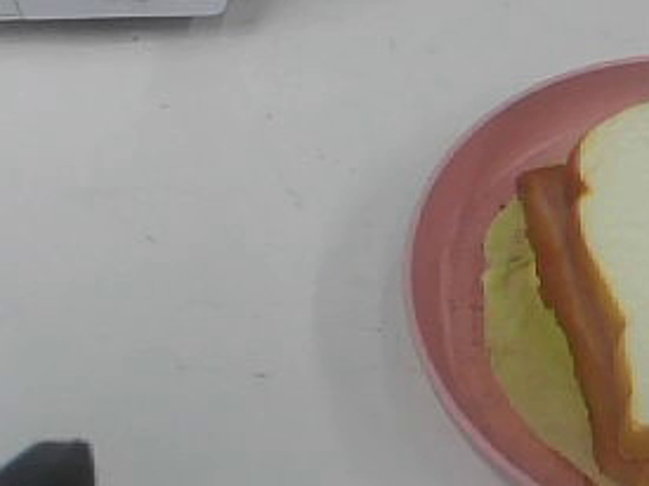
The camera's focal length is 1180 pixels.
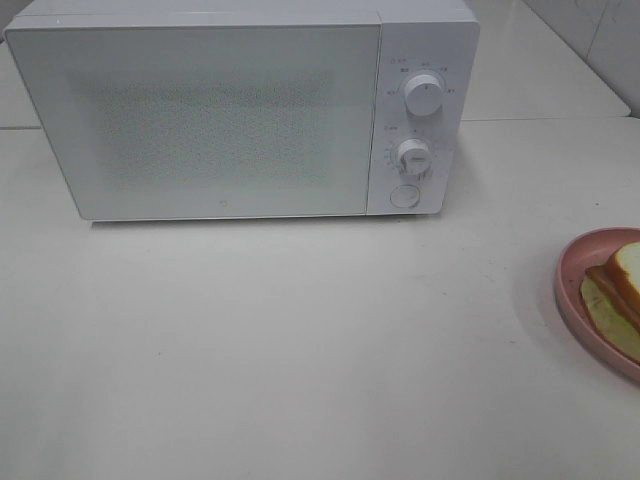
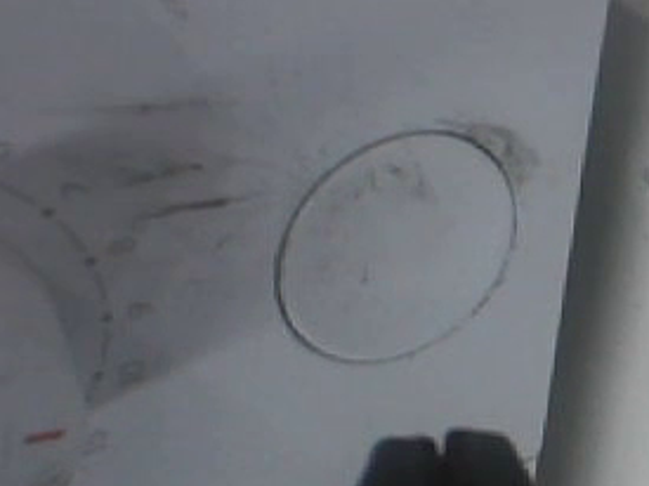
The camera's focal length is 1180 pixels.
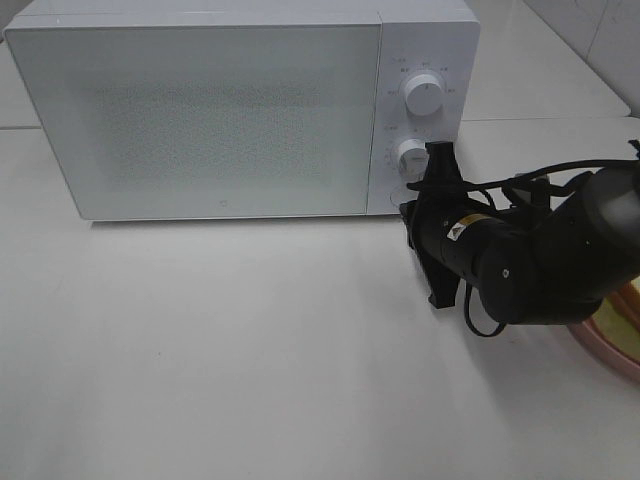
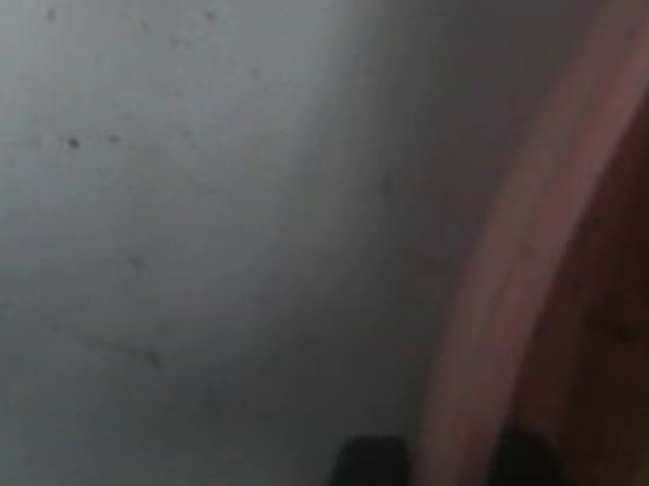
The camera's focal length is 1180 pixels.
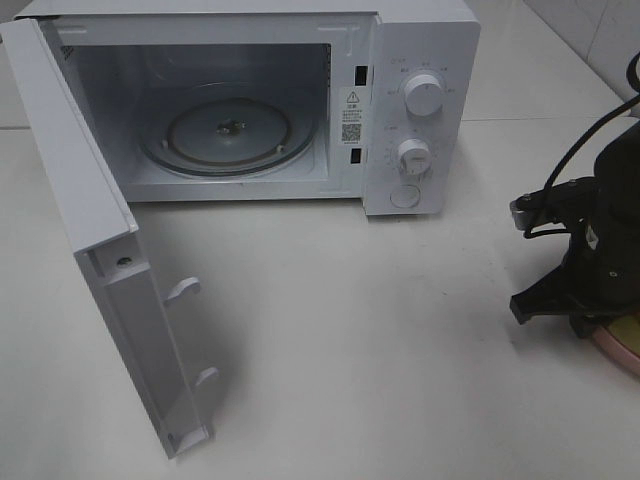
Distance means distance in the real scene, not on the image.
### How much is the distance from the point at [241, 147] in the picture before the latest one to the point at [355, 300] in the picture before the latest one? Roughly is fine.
approx. 21mm

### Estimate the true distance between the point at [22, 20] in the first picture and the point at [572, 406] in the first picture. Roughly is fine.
approx. 314mm

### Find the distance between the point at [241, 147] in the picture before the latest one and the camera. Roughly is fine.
approx. 121mm

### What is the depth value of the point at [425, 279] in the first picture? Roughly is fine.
approx. 414mm

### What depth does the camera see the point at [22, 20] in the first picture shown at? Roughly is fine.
approx. 544mm

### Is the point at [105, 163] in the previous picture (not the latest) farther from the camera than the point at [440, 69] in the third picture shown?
no

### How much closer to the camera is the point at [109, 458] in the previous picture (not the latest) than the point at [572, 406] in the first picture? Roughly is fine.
242mm

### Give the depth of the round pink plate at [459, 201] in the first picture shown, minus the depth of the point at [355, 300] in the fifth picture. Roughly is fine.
306mm

